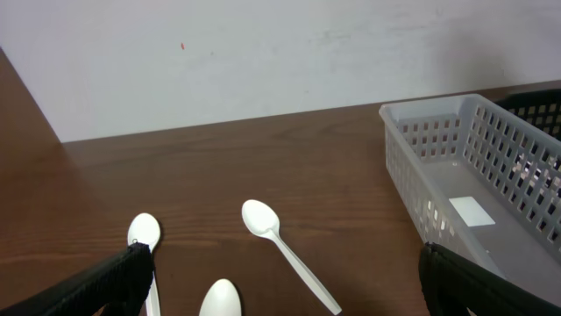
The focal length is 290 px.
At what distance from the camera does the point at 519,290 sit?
0.06m

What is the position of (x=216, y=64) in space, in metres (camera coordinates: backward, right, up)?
(-0.541, -0.124, 0.179)

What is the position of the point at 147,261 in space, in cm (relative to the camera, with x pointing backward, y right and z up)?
(-9.4, -4.5, -3.4)

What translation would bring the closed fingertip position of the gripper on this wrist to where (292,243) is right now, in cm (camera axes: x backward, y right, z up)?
(-21.3, 1.2, -5.8)

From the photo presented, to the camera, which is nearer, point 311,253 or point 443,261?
point 443,261

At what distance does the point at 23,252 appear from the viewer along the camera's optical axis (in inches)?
13.88

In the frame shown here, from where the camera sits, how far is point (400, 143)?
280mm

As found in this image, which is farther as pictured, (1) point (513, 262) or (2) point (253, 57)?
(2) point (253, 57)

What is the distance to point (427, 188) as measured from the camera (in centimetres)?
22.6

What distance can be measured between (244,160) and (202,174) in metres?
0.07

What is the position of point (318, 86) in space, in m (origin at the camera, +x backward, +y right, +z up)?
(-0.564, 0.072, 0.142)

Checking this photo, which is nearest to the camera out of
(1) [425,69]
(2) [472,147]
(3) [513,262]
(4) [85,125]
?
(3) [513,262]

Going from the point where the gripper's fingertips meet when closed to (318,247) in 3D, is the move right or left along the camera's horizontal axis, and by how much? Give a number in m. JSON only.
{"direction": "right", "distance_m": 0.039}

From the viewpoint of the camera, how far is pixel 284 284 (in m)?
0.27

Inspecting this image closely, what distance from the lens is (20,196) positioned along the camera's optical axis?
18.42 inches

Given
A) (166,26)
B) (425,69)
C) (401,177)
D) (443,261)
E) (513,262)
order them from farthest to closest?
(425,69) → (166,26) → (401,177) → (513,262) → (443,261)

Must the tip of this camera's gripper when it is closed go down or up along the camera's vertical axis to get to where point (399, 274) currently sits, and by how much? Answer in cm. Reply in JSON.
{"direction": "down", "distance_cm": 7.3}

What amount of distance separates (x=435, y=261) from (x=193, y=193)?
36.9cm

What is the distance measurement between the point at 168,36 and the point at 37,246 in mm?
383

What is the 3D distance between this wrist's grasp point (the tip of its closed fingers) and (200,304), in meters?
0.21

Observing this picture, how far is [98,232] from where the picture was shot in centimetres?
36.6

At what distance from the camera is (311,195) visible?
1.220 feet

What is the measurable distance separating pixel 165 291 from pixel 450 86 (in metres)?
0.60

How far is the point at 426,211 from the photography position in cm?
25.4

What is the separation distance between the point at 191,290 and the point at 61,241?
0.21 m

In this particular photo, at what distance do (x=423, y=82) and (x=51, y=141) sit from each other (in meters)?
0.80

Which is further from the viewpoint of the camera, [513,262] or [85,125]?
[85,125]
